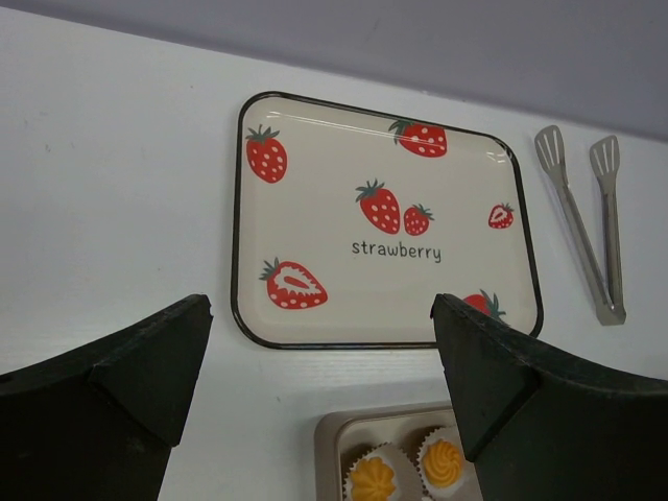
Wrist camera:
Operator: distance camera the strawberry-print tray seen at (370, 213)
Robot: Around 443 mm.
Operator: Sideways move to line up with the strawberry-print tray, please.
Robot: Right by 42 mm.
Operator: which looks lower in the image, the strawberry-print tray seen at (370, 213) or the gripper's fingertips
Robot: The gripper's fingertips.
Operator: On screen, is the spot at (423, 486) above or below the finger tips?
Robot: Below.
